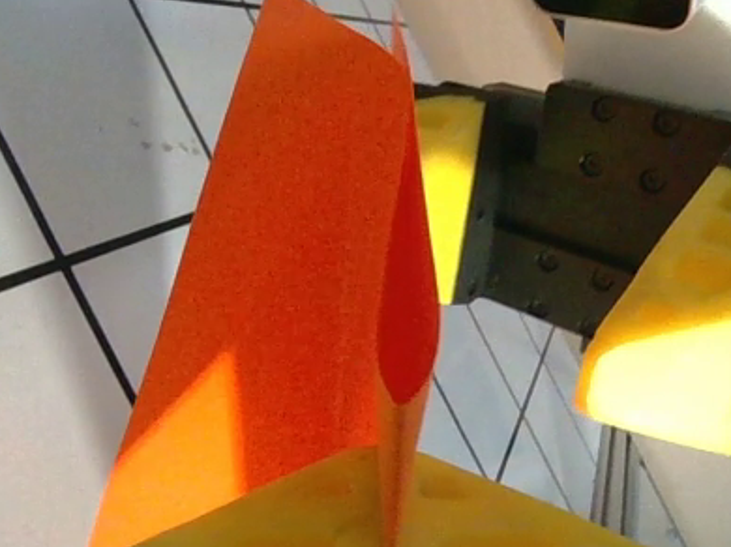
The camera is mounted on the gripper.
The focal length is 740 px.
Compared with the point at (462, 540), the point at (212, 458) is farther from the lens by 0.060 m.
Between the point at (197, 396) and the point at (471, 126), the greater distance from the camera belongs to the point at (471, 126).
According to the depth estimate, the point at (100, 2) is 0.285 m from the camera.
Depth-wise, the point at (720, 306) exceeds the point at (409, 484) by 0.052 m.
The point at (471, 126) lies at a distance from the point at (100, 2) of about 0.181 m.
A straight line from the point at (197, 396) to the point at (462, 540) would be 0.070 m long.
